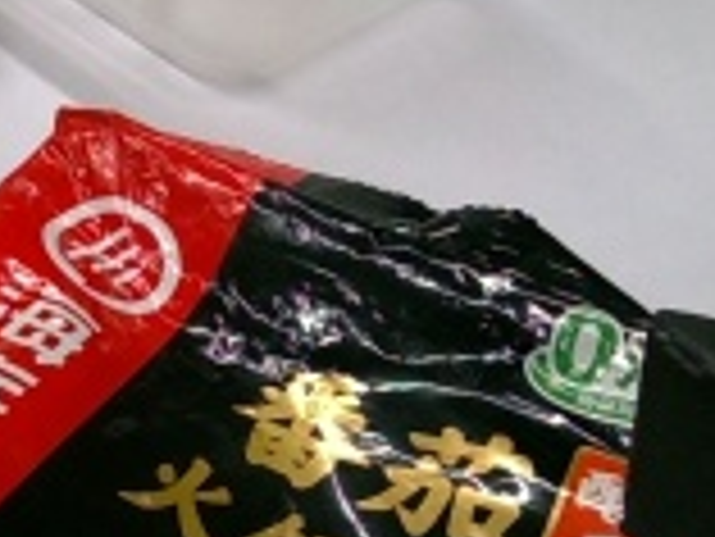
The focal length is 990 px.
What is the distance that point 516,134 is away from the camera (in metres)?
0.28

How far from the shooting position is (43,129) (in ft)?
0.79

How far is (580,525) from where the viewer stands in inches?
6.20

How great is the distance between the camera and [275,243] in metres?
0.19

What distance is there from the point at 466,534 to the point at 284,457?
0.03 m

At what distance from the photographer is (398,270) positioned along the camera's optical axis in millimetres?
187

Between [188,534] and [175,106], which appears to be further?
[175,106]

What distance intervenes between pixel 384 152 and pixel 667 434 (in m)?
0.17

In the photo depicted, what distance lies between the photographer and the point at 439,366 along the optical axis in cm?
17.7

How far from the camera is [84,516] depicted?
13.7cm

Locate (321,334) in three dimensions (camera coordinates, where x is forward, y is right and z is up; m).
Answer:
(0.179, -0.007, -0.012)

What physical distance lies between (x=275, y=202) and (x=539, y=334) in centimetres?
5.5

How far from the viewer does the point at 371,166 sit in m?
0.26

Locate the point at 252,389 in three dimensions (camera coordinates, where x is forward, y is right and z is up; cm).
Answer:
(17.0, -1.8, -2.1)

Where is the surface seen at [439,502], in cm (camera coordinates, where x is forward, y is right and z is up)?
(15.9, 1.2, -3.7)

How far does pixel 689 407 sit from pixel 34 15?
23.2cm

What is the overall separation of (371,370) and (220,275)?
0.109 ft

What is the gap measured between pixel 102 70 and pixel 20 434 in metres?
0.14

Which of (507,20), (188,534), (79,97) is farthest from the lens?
(507,20)

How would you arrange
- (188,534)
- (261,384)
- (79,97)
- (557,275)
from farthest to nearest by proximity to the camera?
(79,97)
(557,275)
(261,384)
(188,534)

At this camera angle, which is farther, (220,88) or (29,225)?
(220,88)

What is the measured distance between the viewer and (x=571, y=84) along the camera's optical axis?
0.30 m
